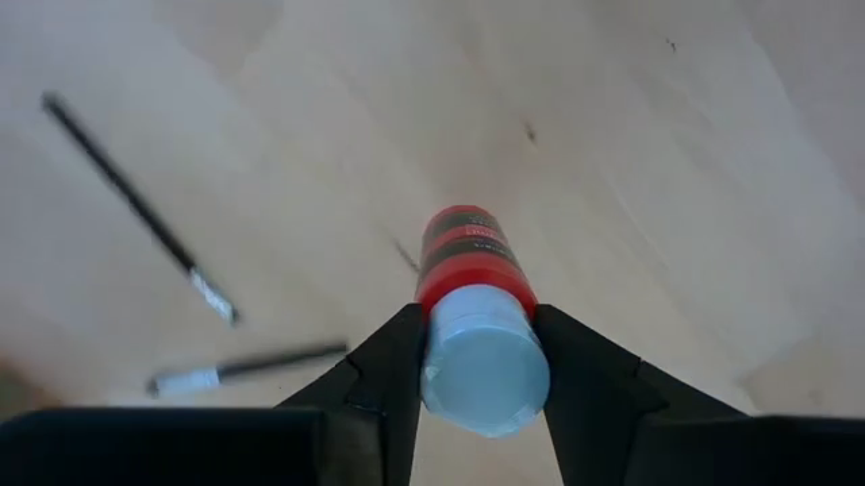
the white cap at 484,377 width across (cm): 2.4
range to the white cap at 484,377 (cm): 8.7
